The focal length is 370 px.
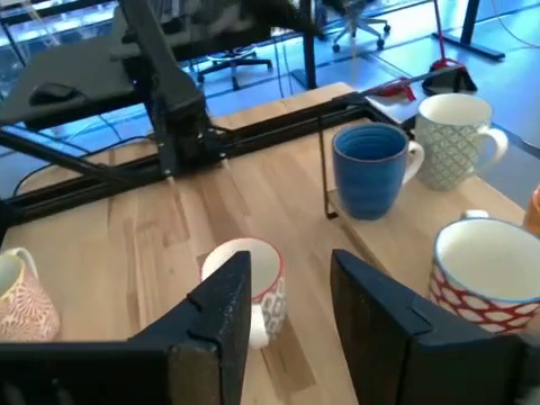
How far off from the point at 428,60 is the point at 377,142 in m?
2.92

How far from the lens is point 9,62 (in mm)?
3091

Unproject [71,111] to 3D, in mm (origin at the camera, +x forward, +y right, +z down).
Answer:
(885, -493, -225)

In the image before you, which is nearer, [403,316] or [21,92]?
[403,316]

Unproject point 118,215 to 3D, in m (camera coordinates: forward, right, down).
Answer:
(0.626, -0.264, 0.023)

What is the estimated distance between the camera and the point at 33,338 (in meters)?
0.42

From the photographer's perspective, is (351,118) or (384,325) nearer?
(384,325)

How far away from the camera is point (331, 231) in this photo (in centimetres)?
53.4

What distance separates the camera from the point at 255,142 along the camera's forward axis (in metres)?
0.72

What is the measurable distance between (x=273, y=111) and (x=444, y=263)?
619mm

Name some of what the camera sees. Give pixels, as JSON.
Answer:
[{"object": "lone white mug", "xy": [257, 284]}]

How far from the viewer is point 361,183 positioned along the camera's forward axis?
425mm

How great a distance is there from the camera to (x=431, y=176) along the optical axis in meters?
0.48

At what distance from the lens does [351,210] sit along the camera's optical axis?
47.2 cm

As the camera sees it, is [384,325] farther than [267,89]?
No

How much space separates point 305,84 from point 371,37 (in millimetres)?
1084

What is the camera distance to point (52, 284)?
52.5 cm

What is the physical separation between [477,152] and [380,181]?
13.0 centimetres
